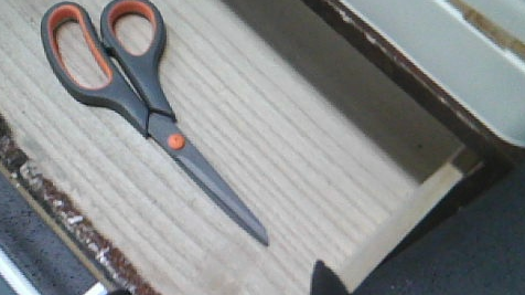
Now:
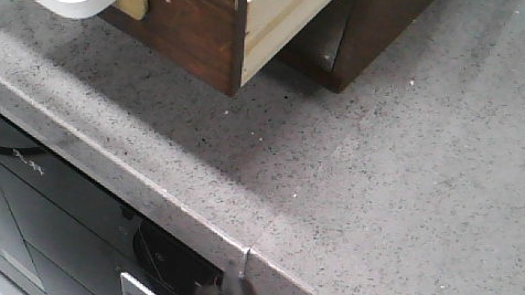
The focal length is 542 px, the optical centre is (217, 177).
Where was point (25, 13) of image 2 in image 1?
hidden
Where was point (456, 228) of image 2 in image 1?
out of view
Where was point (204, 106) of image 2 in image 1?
hidden
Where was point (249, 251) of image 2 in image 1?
out of view
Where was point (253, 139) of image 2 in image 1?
out of view
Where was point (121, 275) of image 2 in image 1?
out of view
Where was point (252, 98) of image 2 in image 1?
hidden
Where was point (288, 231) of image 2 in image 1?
out of view
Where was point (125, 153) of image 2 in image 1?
out of view
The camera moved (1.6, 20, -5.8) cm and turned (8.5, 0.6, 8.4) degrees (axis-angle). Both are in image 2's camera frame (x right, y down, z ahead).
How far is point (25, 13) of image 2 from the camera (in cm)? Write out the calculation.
Match in image 1: hidden, so can't triangulate
Depth by eye ≈ 49.3 cm
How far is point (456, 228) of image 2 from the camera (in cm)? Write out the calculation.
Match in image 1: out of view, so can't triangulate
Depth by eye ≈ 38.8 cm
